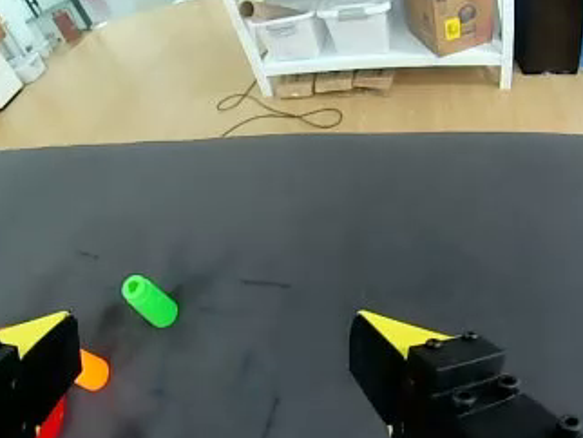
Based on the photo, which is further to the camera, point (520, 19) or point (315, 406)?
point (520, 19)

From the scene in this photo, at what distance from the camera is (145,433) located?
0.860ft

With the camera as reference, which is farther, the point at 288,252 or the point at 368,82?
the point at 368,82

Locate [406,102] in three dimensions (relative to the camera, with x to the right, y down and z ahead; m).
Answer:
(0.477, -0.458, 1.456)

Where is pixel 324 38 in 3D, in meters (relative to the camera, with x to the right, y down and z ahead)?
(0.160, -0.744, 1.475)

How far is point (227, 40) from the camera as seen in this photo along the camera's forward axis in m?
2.208

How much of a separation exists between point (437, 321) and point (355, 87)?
1463 mm

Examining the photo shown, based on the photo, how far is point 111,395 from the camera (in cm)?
28.8

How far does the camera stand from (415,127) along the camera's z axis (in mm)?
1364

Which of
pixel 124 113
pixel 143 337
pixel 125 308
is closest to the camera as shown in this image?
pixel 143 337

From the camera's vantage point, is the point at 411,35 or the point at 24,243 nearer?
the point at 24,243

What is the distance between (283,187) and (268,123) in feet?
4.189

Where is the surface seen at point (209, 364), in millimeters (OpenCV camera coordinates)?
(-63, 120, 292)

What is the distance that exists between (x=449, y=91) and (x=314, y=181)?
1309 mm

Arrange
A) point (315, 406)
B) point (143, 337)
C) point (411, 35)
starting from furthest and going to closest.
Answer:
point (411, 35) → point (143, 337) → point (315, 406)

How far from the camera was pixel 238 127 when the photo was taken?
5.389 ft

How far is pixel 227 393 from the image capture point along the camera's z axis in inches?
10.80

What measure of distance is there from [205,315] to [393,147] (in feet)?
0.806

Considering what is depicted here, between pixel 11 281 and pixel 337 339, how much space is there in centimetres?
42.0

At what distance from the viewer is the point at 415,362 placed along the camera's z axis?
0.280 feet

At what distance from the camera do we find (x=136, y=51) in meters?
2.567

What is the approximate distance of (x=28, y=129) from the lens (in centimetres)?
236.4

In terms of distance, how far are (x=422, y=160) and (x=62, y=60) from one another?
4024 mm
